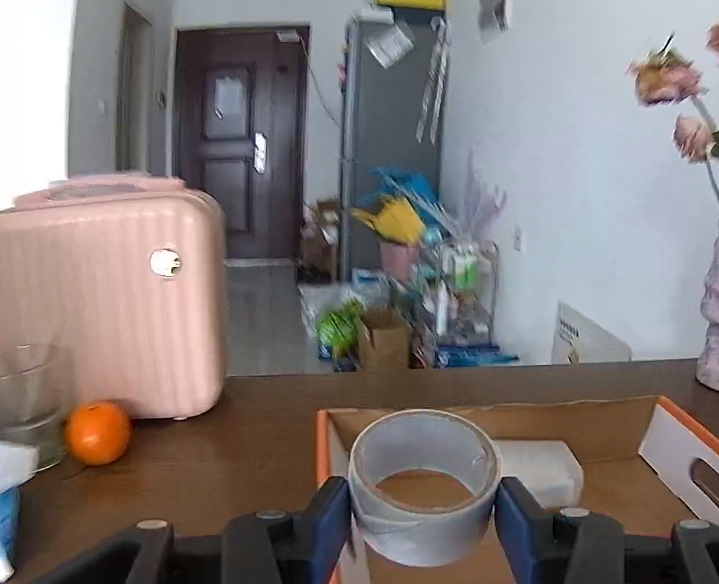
Prompt: How far does the camera sit from pixel (624, 303)?
A. 128cm
B. 63cm
C. 259cm
D. 31cm
Response: A

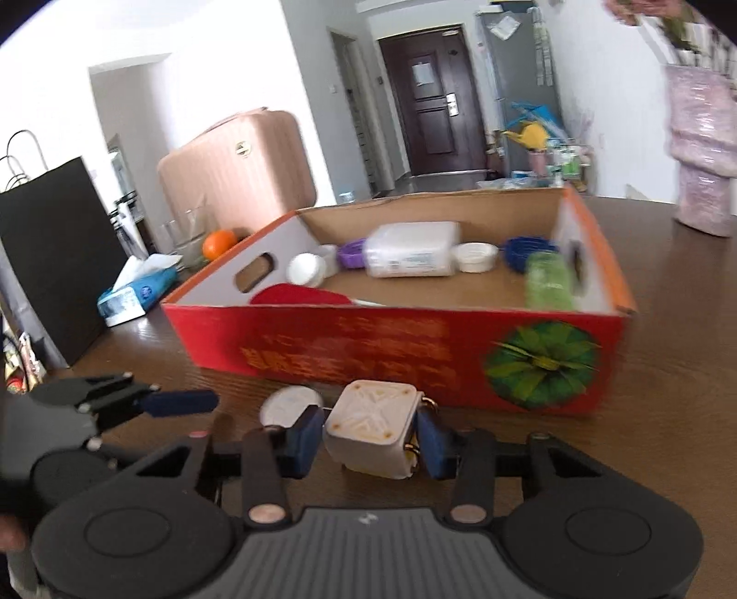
Prompt: How far does the camera sit from pixel (563, 166)?
A. 16cm
B. 70cm
C. 144cm
D. 34cm
Response: C

